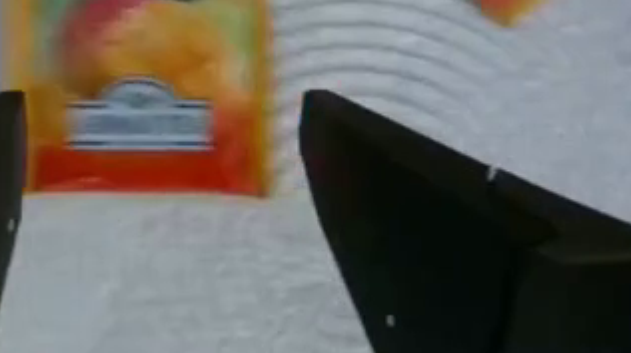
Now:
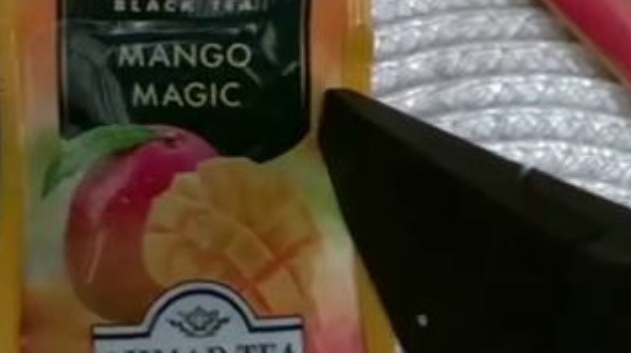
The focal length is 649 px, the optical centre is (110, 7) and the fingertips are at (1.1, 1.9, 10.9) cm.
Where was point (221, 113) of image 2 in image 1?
out of view
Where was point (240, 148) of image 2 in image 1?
out of view
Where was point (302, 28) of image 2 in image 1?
out of view
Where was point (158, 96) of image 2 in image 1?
out of view
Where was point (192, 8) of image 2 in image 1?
out of view
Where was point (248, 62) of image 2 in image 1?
out of view
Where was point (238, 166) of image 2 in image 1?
[169, 4]
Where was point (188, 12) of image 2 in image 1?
out of view
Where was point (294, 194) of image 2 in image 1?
[208, 23]
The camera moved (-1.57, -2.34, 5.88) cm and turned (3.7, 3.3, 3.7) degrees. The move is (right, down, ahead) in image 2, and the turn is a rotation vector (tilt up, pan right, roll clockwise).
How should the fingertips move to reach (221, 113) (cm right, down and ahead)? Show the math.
Same point in image 1: out of view, so can't triangulate
Estimated depth ≈ 10.3 cm
Right of the camera = (x - centre x) * depth / focal length = (221 - 110) * 10.3 / 649 = 1.8 cm
Down from the camera = (y - centre y) * depth / focal length = (113 - 7) * 10.3 / 649 = 1.7 cm
From the fingertips = (right, down, depth) - fingertips = (1.8, 1.7, 10.3) - (1.1, 1.9, 10.9) = (0.7, -0.2, -0.6) cm
Between the fingers? yes
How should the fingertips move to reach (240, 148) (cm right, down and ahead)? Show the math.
Same point in image 1: out of view, so can't triangulate
Estimated depth ≈ 10.3 cm
Right of the camera = (x - centre x) * depth / focal length = (240 - 110) * 10.3 / 649 = 2.1 cm
Down from the camera = (y - centre y) * depth / focal length = (148 - 7) * 10.3 / 649 = 2.2 cm
From the fingertips = (right, down, depth) - fingertips = (2.1, 2.2, 10.3) - (1.1, 1.9, 10.9) = (1.0, 0.3, -0.6) cm
Between the fingers? yes
